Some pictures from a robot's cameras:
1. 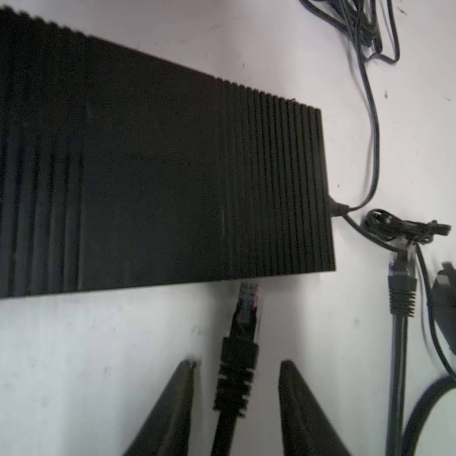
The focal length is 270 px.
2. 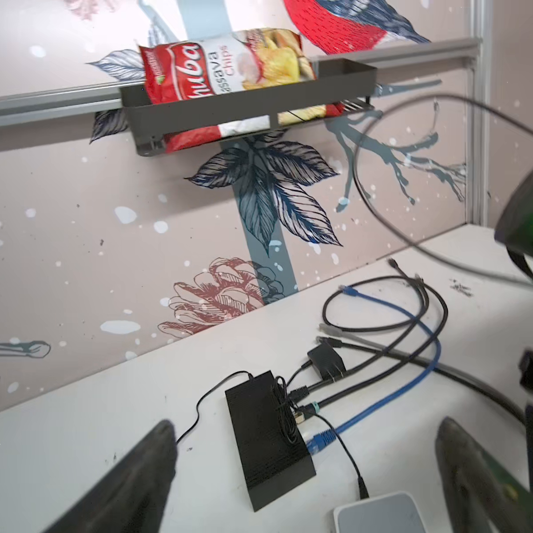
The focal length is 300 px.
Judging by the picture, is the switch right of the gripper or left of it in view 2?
right
